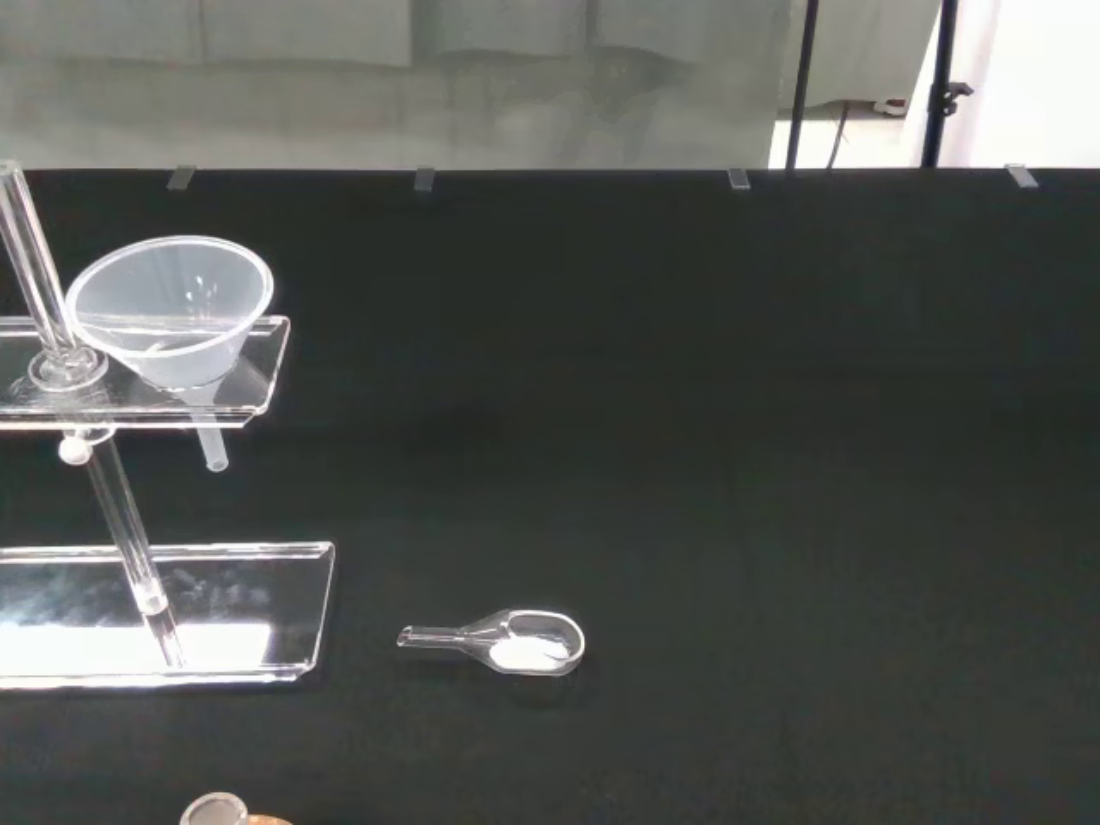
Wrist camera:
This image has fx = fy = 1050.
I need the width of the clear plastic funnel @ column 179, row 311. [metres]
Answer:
Approx. 0.08 meters.
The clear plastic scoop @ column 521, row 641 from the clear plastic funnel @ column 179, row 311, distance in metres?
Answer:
Approx. 0.26 meters.
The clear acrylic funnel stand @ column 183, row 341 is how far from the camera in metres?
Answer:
Approx. 0.50 meters.
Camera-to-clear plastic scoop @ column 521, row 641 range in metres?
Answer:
Approx. 0.61 meters.
